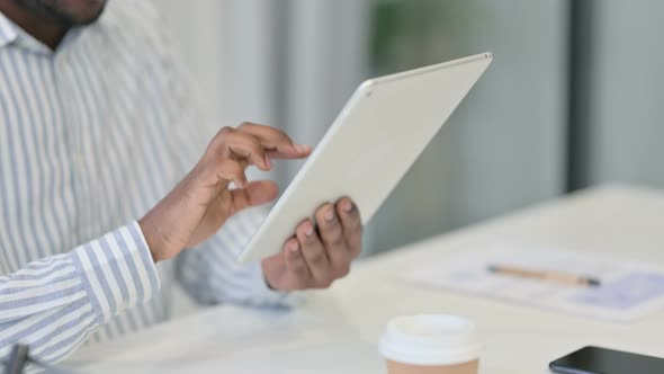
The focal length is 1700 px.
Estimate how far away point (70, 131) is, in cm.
188.9
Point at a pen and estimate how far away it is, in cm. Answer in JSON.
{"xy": [546, 275], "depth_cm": 192.2}
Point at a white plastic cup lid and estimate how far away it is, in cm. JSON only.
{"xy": [431, 340], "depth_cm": 139.9}
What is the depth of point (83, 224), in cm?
191.3
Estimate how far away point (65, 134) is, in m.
1.881
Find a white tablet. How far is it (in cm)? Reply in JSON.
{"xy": [368, 145], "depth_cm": 156.1}
